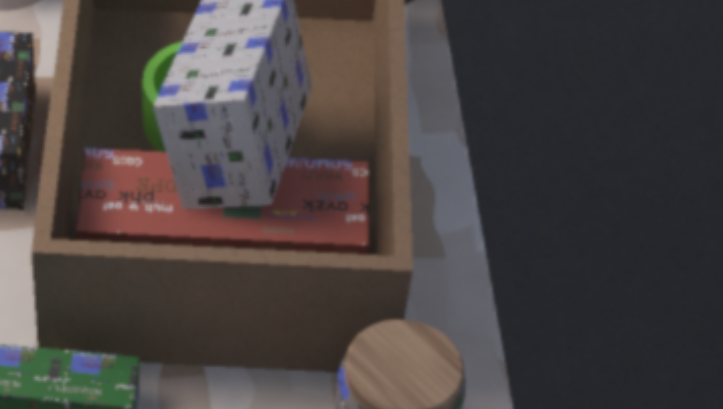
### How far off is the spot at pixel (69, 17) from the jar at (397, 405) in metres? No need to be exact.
0.4 m.

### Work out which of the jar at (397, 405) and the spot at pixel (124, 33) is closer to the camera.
The jar at (397, 405).

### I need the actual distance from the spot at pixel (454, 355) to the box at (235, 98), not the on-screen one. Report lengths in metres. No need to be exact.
0.2 m.

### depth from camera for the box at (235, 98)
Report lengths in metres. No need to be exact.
1.4 m.

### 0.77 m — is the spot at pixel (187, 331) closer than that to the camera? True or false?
False.

